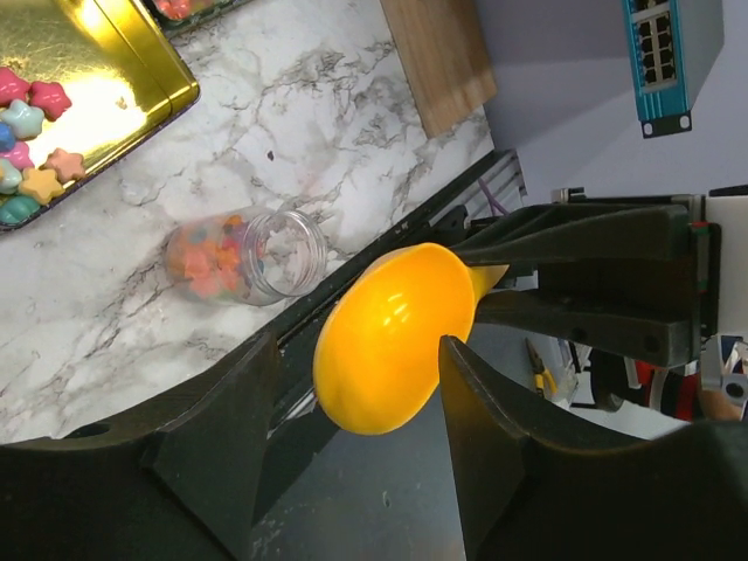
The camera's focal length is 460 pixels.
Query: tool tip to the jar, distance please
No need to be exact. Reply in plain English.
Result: The gap is 0.17 m.
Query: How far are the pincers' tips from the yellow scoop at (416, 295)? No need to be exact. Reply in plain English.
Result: Estimated at 0.07 m.
